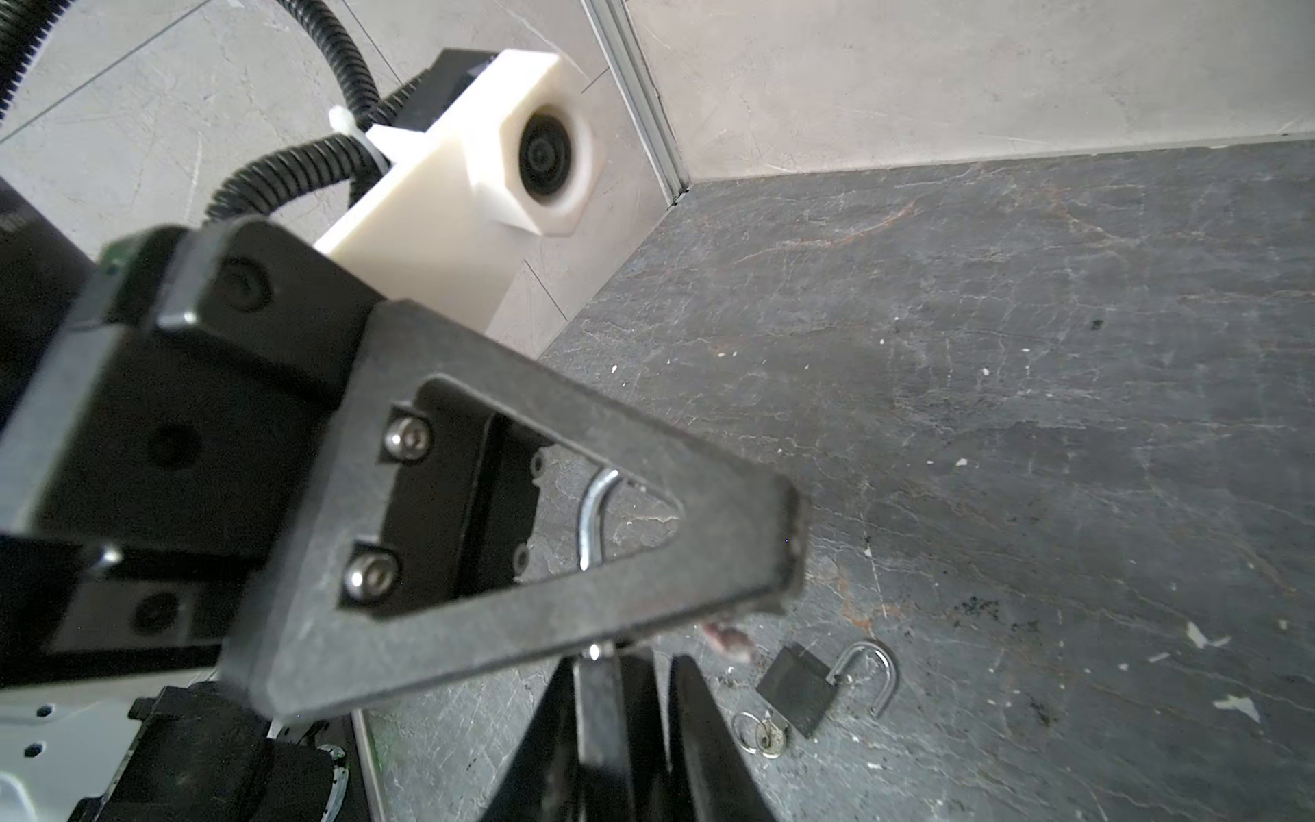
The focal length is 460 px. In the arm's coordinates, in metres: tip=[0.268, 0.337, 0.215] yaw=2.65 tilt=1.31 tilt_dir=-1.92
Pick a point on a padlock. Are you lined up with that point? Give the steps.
Padlock: at (796, 686)
Going straight down, the gripper lands at: (623, 674)
Offset right in the image: about 0.006 m
Offset up in the image: about 0.048 m, ignoring height (the point only appears below the landing spot because of the viewpoint)
Image right, in the arm's axes = (cos(yaw), sin(yaw)) = (cos(2.65), sin(2.65)) = (-0.882, 0.472)
Image up, in the arm's axes = (-sin(yaw), cos(yaw)) = (-0.472, -0.882)
Move = offset right * image right + offset up * image up = 0.006 * (-0.882, 0.472) + 0.048 * (-0.472, -0.882) = (-0.028, -0.040) m
Goal = tip + move = (0.268, 0.337) + (-0.028, -0.040) = (0.240, 0.297) m
Distance to move = sqrt((-0.028)^2 + (-0.040)^2) = 0.049 m
Lined up (within 0.02 m)? 0.049 >= 0.02, so no
